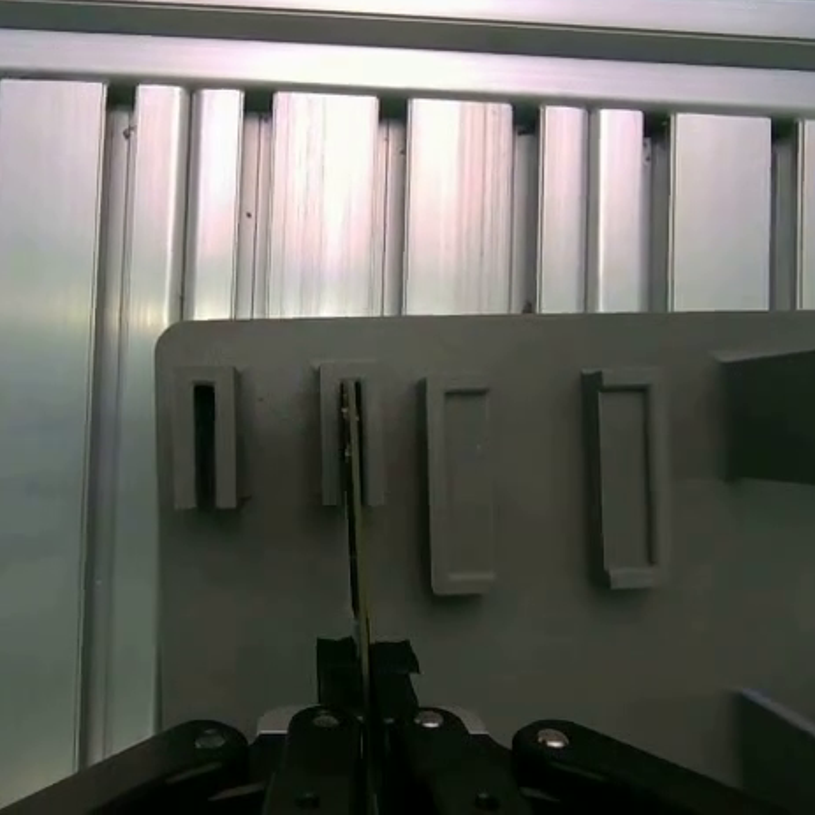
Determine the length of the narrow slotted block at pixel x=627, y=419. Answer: 2.3 inches
